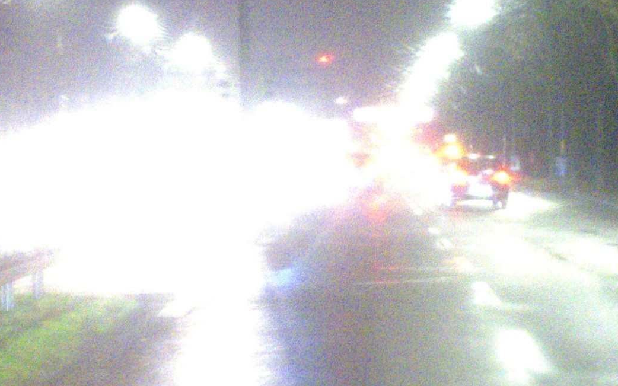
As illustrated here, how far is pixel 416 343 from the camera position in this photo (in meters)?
16.5

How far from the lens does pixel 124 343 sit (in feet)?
50.5

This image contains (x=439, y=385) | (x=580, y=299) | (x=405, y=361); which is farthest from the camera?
(x=580, y=299)

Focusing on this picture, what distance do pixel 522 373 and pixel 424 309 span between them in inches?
200

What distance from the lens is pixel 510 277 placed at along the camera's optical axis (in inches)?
960

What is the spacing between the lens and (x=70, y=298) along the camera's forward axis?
17983 millimetres

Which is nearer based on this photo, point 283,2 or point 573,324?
point 573,324

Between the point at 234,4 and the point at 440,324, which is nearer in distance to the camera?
the point at 440,324

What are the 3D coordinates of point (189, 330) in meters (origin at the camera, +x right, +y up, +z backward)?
(-1.02, -1.17, -17.50)

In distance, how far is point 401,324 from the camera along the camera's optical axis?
1833 cm

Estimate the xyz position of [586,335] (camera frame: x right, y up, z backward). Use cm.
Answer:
(234, -120, -1705)

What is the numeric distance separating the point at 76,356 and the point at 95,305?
3389mm

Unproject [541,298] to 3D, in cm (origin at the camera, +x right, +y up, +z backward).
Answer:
(240, -109, -2091)

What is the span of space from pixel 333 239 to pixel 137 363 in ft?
88.9

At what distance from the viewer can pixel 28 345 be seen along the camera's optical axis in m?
14.0

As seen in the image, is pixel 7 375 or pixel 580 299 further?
pixel 580 299

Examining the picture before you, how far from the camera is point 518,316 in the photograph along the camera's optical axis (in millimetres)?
18669

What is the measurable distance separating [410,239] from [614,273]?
17491 mm

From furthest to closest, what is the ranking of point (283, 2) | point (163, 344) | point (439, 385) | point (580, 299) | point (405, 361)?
point (283, 2)
point (580, 299)
point (163, 344)
point (405, 361)
point (439, 385)

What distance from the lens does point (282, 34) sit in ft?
138

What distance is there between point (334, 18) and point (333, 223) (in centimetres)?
422

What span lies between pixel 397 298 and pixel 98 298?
412cm

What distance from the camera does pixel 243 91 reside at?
42.3 m
